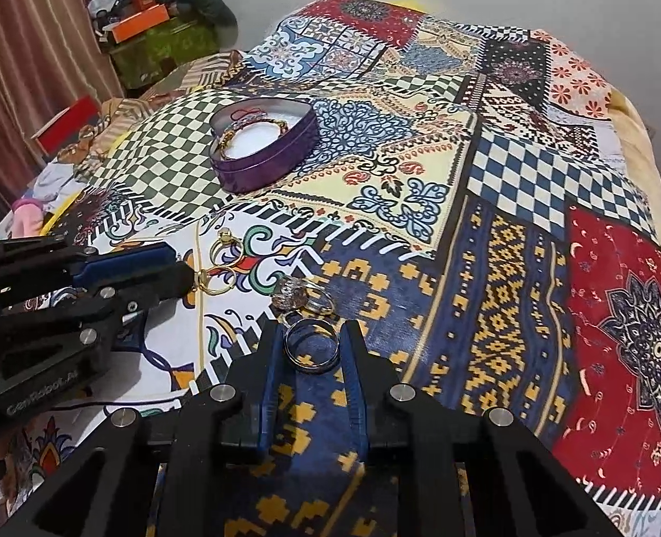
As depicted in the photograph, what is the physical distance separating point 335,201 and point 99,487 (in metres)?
0.17

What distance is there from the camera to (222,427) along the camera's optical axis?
68mm

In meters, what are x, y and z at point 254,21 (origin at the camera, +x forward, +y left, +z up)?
(1.287, 0.367, 1.268)

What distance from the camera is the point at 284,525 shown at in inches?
2.78

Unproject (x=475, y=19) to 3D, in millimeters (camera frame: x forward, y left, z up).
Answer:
(931, -616, 987)

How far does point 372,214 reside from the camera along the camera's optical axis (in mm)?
179

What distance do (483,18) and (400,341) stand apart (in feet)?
4.66

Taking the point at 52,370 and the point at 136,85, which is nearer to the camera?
the point at 52,370

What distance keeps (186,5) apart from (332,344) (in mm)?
1747

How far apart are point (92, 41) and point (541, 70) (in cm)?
197.7

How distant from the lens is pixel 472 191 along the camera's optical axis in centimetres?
19.9

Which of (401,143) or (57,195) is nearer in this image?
(401,143)

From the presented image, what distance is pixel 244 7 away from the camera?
4.016 ft

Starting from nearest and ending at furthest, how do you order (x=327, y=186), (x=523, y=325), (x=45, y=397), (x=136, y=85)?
(x=45, y=397) → (x=523, y=325) → (x=327, y=186) → (x=136, y=85)

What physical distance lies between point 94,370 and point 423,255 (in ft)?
0.51

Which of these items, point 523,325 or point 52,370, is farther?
point 523,325

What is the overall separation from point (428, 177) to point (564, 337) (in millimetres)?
130

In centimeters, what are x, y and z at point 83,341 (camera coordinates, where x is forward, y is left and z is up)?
(8.9, 8.7, -2.8)

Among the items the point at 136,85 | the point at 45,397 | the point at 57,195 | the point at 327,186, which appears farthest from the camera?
the point at 136,85

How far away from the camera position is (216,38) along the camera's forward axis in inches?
54.57

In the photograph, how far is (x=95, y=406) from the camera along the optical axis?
9.8 cm

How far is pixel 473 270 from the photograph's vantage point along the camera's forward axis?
15.9 cm

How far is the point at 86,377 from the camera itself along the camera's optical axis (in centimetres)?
8.7
